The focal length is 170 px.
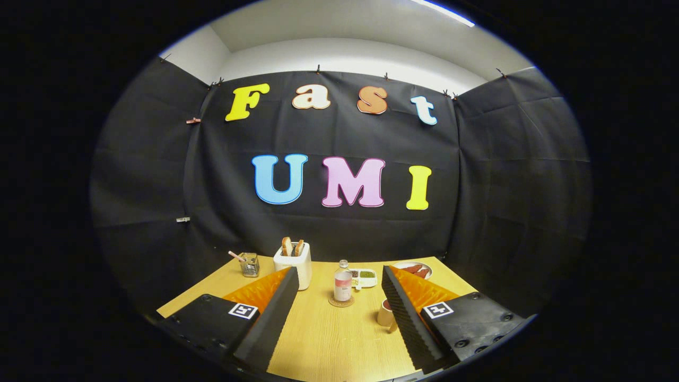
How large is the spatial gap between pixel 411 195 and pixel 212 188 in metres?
1.209

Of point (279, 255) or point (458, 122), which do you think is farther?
point (458, 122)

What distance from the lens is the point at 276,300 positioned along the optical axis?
8.6cm

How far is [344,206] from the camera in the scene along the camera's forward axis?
0.934 m

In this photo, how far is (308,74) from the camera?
912 millimetres

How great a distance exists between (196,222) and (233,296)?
1133 millimetres

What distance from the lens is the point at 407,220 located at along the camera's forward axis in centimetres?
98.8

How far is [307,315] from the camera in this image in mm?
410

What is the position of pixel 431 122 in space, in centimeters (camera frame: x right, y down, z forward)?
(62.9, -62.6, 102.8)

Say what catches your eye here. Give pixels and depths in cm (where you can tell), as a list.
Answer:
- juice bottle [342,283]: 47.6 cm
- divided white dish [364,277]: 67.3 cm
- white toaster [295,263]: 53.6 cm
- small wire basket [249,265]
- cup [385,312]: 34.6 cm
- wooden table [329,339]

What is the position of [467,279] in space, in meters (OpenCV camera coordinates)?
(0.842, 0.644, 0.838)

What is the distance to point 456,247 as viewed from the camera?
1.005m

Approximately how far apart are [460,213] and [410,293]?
3.997 ft

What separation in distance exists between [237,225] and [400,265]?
35.84 inches

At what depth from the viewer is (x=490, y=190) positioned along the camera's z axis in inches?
32.29

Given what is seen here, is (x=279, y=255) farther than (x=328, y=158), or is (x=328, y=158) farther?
(x=328, y=158)

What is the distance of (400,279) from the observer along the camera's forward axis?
11.4 cm

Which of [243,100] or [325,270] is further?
[243,100]
